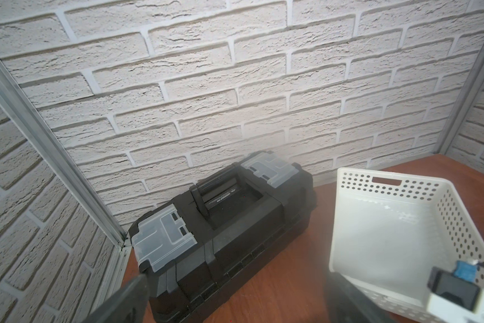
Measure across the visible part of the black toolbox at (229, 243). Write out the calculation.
True size ≈ 24.5 cm
Opposite edges: (184, 192), (255, 273)
Size in pixels = √((255 − 184)² + (273 − 192)²) = 108 px
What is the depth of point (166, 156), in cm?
54.5
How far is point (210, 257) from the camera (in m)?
0.33
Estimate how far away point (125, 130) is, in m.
0.48
